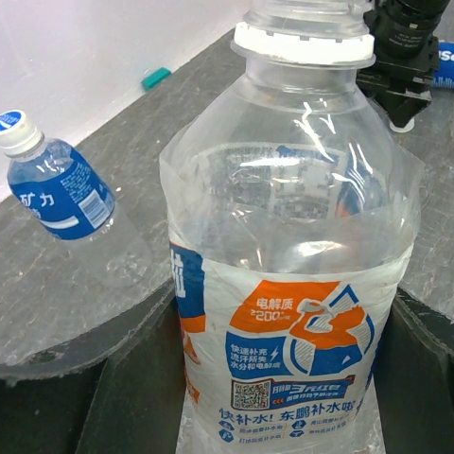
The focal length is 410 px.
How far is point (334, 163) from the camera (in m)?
0.085
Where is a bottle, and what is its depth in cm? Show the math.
Position in the image: (57, 186)
Endpoints: (42, 223), (94, 172)
Size in pixels = sqrt((94 - 42)^2 + (223 - 172)^2) = 73 px
Actual size ≈ 6.3 cm
Depth = focal length * actual size / size in pixels = 410 * 6.3 / 73 = 35.4 cm
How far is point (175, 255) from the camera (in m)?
0.095
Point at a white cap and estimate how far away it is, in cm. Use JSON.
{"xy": [12, 130], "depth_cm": 30.5}
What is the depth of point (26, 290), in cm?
47.8
